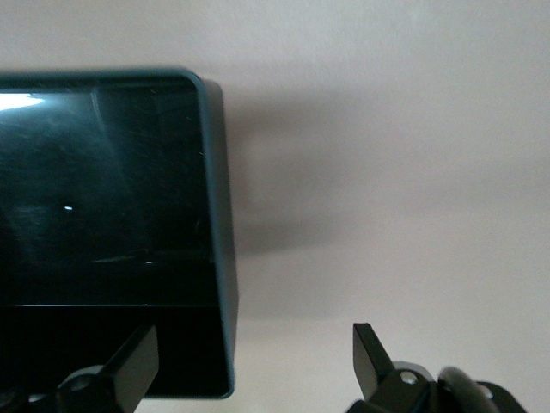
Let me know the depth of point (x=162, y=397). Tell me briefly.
The depth is 10.3 in.
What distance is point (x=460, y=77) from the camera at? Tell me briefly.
Looks like 10.3 in.
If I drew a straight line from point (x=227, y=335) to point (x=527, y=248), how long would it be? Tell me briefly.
roughly 11.6 in
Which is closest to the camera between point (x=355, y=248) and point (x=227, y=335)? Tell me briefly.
Point (x=227, y=335).
